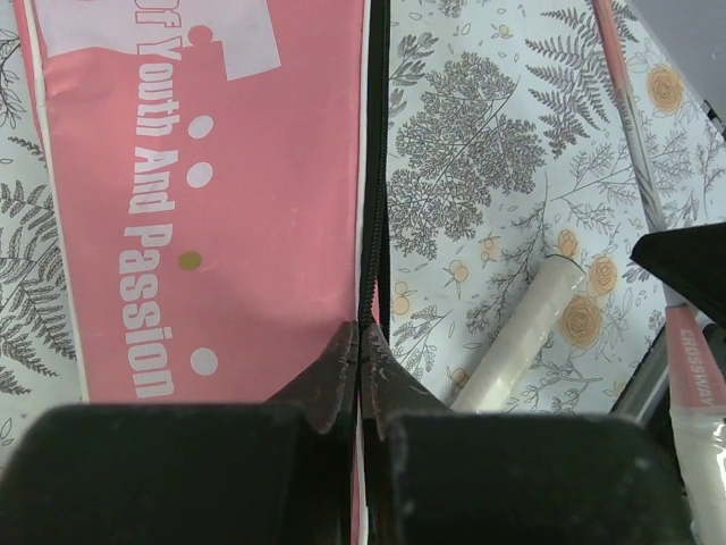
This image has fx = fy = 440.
The side offset from the fingertips to the pink cover at <202, 118> works out to 68 mm left.
Along the gripper's pointing direction, the smooth rigid white tube at <507, 360> lies ahead of the fingertips by 56 mm.
Aligning the TCP with the smooth rigid white tube at <507, 360> requires a shift to the right.
